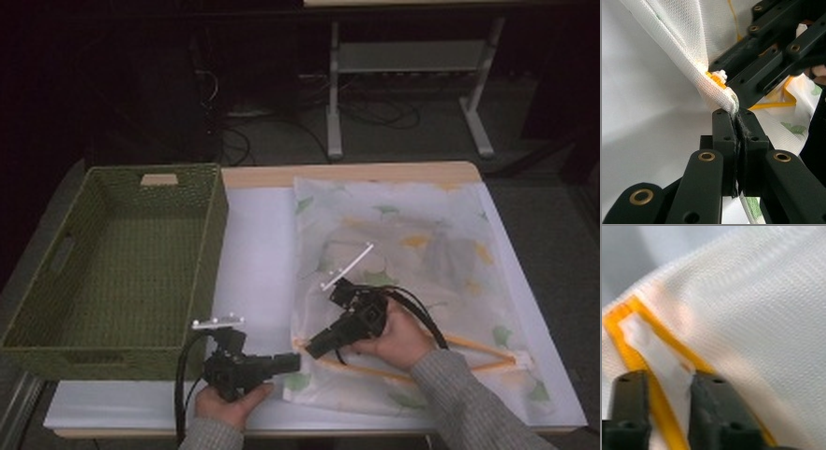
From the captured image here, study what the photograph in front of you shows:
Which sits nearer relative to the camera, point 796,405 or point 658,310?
point 796,405

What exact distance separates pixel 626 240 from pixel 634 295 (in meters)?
0.056

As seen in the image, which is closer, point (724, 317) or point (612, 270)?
point (724, 317)

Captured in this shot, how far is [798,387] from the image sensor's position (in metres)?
0.121

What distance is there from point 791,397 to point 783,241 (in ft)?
0.220

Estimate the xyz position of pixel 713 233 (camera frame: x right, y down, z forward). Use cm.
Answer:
(-0.1, -4.6, 17.1)

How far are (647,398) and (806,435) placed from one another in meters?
0.053

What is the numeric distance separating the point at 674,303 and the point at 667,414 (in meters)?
0.050

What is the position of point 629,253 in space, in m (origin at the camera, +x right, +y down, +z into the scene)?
(-0.043, -0.043, 0.186)

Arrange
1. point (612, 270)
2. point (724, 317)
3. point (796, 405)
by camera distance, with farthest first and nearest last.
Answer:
point (612, 270)
point (724, 317)
point (796, 405)

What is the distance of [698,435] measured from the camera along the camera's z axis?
9.1 centimetres

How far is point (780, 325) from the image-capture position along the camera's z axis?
0.410ft

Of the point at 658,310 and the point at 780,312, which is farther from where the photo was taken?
the point at 658,310

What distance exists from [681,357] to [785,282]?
0.151 ft

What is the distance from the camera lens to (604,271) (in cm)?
18.8

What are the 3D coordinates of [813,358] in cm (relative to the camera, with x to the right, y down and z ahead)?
(3.3, 0.8, 13.6)

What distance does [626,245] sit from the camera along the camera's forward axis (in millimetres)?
189

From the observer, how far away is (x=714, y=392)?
0.093 metres

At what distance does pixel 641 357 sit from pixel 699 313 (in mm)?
29

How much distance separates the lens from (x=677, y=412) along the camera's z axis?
12.4cm

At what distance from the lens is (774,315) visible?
12.7 centimetres

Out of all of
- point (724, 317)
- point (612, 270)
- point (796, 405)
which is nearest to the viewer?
point (796, 405)

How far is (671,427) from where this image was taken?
0.398ft
